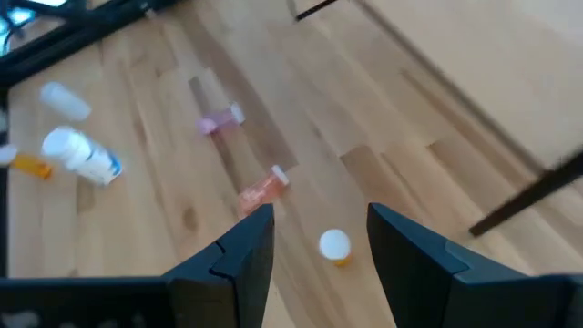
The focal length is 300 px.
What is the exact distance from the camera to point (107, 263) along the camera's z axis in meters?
0.359

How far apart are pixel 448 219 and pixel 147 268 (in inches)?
13.56

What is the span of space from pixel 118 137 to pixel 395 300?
18.71 inches

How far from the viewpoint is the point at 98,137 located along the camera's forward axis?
0.453m

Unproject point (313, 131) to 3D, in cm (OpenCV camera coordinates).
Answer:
(2.0, -4.3, 38.2)

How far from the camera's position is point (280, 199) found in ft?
1.153

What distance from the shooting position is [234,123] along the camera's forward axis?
412 millimetres

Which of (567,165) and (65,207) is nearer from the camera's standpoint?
(567,165)

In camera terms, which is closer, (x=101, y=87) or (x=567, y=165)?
(x=567, y=165)

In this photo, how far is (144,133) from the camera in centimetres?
43.7

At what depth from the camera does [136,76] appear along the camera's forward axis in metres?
0.496

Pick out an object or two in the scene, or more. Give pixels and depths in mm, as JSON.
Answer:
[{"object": "white cap", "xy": [334, 245], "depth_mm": 255}]

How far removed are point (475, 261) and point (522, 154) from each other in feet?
0.501

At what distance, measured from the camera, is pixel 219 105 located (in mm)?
432

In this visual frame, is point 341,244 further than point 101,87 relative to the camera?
No

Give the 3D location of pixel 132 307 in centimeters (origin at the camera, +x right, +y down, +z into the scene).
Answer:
(-2.0, 1.7, 3.5)

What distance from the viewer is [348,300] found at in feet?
0.961

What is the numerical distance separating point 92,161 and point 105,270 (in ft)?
0.444
